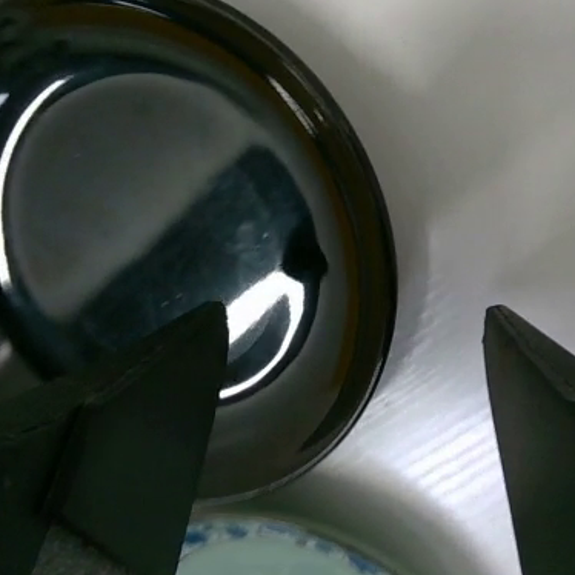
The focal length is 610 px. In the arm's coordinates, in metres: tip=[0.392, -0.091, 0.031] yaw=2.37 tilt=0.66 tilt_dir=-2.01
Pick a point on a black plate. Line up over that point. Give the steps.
Black plate: at (128, 160)
Going straight down, the gripper lands at: (362, 306)
Error right in the picture: about -0.070 m
Error up in the picture: about 0.036 m
Picture right, in the arm's axes = (cos(yaw), sin(yaw)) = (cos(2.37), sin(2.37)) = (-0.717, 0.697)
Picture up, in the arm's axes = (-sin(yaw), cos(yaw)) = (-0.697, -0.717)
Move = error right * picture right + error up * picture up = -0.070 * (-0.717, 0.697) + 0.036 * (-0.697, -0.717) = (0.025, -0.075) m
Goal = tip + move = (0.392, -0.091) + (0.025, -0.075) = (0.417, -0.166) m
Distance to move = sqrt(0.025^2 + (-0.075)^2) = 0.079 m
Lined up before the move (within 0.02 m)? 0.079 >= 0.02, so no
